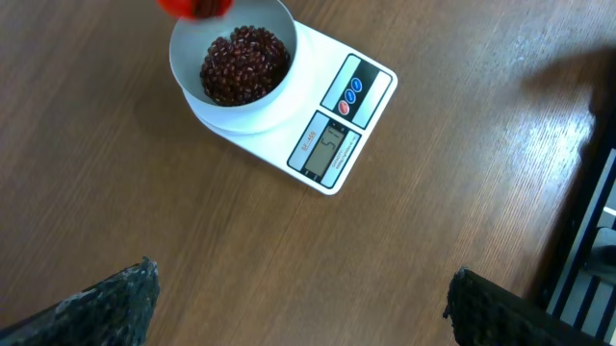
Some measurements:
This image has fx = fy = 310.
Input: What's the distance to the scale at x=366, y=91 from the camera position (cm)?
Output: 33.9 centimeters
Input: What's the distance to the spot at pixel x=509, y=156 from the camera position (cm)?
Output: 33.5 centimeters
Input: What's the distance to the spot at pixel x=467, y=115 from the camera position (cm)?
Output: 34.5 centimeters
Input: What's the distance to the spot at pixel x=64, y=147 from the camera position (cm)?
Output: 37.7 centimeters
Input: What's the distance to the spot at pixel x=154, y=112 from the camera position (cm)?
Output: 37.4 centimeters
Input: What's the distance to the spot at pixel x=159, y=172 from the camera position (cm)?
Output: 36.3 centimeters
